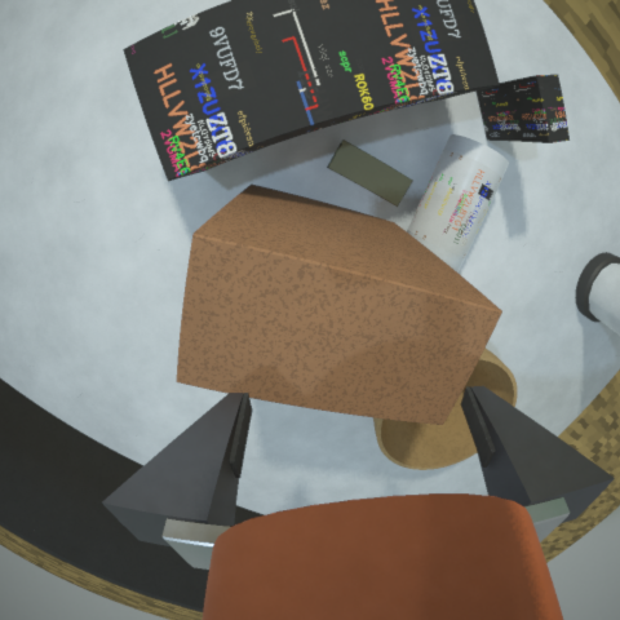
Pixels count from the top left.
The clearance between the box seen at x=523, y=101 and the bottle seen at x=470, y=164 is 2 cm.
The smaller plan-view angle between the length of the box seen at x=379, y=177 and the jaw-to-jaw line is 29°.
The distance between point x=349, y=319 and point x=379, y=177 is 19 cm.
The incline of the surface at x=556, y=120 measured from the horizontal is 0°.
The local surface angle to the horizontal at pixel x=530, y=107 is 90°.
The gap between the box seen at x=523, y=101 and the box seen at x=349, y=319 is 12 cm.
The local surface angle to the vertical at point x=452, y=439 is 9°.
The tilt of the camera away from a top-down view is 25°.
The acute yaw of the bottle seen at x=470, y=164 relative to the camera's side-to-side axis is 70°.
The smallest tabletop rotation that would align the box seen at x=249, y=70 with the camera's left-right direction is 19°.
